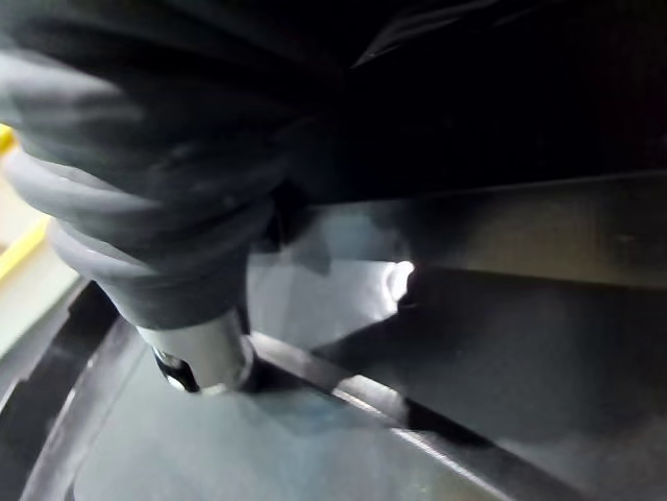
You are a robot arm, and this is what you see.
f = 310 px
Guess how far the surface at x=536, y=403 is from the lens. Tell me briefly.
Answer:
Depth: 0.111 m.
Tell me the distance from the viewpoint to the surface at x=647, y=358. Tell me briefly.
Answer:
That's 0.101 m.
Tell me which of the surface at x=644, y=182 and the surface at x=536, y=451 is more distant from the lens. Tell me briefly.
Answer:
Farther: the surface at x=536, y=451
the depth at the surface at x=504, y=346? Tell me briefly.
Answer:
It's 0.126 m away.
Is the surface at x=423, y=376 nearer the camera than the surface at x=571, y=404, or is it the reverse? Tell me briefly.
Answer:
Pretty sure it's the surface at x=571, y=404.
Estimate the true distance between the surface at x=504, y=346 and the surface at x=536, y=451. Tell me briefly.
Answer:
Around 0.037 m.
